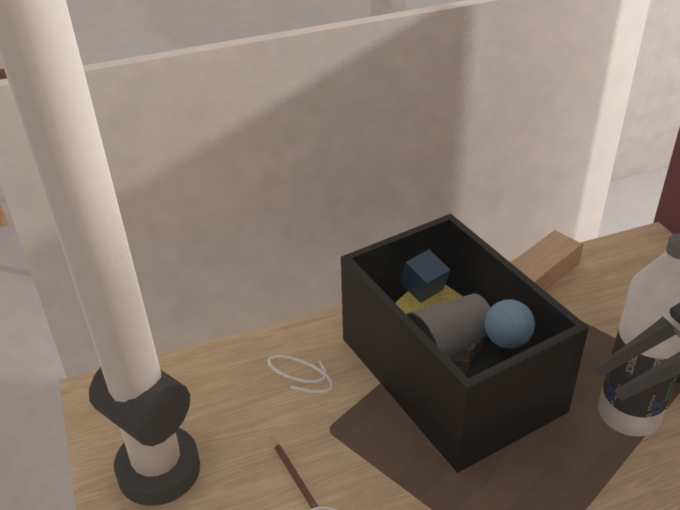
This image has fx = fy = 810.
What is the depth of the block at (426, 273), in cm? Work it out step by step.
Real span ≈ 6.6 cm
Opposite edges: (409, 291), (440, 260)
Apparent span = √((440 − 409)² + (291 − 260)²) = 44 px
Depth = focal length × real span ÷ apparent span = 810 × 6.6 ÷ 44 = 121.5 cm
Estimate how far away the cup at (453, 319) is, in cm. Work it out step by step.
Real span ≈ 7.1 cm
Opposite edges: (442, 302), (471, 345)
Apparent span = √((471 − 442)² + (345 − 302)²) = 52 px
Depth = focal length × real span ÷ apparent span = 810 × 7.1 ÷ 52 = 110.6 cm
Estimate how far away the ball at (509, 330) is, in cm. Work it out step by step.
Real span ≈ 6.5 cm
Opposite edges: (509, 299), (509, 348)
Apparent span = 348 − 299 = 49 px
Depth = focal length × real span ÷ apparent span = 810 × 6.5 ÷ 49 = 107.4 cm
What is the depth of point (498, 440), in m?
1.10
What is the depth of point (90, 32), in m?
4.40
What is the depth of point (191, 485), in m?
1.08
